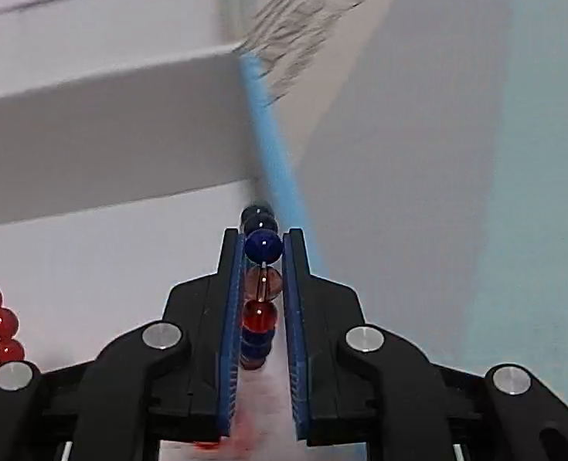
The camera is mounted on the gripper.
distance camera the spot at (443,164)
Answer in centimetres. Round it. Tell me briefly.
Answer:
The camera is separated from the spot at (443,164) by 36 centimetres.
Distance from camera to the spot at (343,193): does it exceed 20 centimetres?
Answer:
yes
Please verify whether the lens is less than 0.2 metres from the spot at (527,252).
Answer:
no
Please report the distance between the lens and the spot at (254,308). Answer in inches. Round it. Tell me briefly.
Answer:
Seen from the camera, the spot at (254,308) lies at a depth of 5 inches.
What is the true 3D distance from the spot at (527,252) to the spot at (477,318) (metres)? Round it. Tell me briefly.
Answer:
The spot at (477,318) lies at a distance from the spot at (527,252) of about 0.07 metres.
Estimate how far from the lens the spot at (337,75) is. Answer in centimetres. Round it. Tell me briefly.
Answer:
Measured from the camera, the spot at (337,75) is 43 centimetres away.
